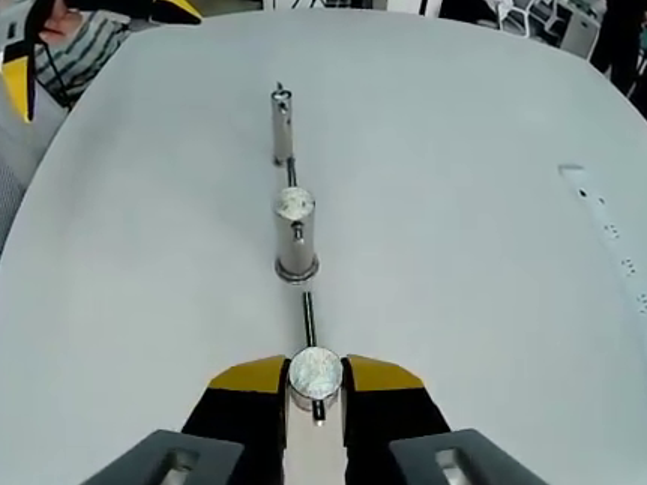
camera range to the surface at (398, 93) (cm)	31
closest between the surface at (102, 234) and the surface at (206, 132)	surface at (102, 234)
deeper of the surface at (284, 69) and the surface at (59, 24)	surface at (284, 69)
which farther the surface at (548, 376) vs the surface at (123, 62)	surface at (123, 62)
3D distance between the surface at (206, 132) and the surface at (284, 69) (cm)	14
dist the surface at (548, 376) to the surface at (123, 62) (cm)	61
